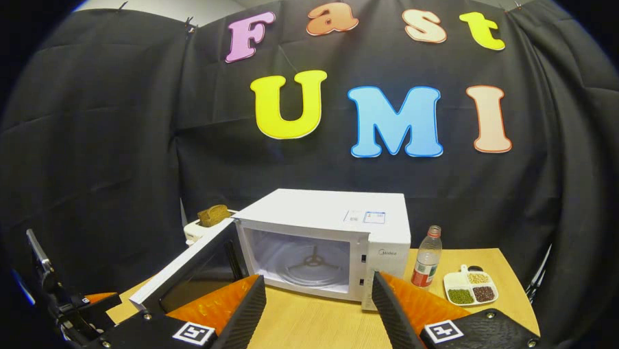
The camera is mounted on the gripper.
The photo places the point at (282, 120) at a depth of 33.2 inches.
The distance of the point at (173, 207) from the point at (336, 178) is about 30.2 inches.
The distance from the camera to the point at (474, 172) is 25.0 inches.
